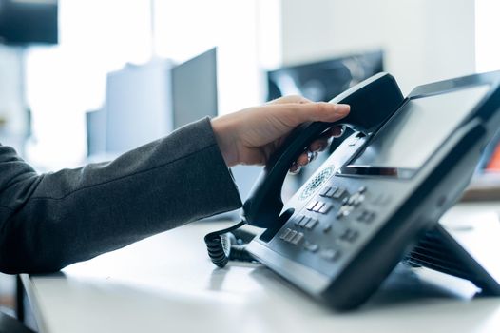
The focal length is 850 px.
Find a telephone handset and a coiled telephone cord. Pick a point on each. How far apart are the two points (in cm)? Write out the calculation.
Telephone handset: pixel (279, 163), depth ≈ 79.4 cm
Coiled telephone cord: pixel (228, 244), depth ≈ 85.4 cm
Gap in the image plane ≈ 9.6 cm
Depth gap = 85.4 − 79.4 = 6.0 cm
Total distance = √(gap in the image plane² + depth gap²) = √(9.6² + 6.0²) = 11.3 cm
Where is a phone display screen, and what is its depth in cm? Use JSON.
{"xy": [416, 132], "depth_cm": 67.9}
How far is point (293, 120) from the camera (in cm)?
79.8
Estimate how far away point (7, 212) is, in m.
0.787
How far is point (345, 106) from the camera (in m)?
0.765
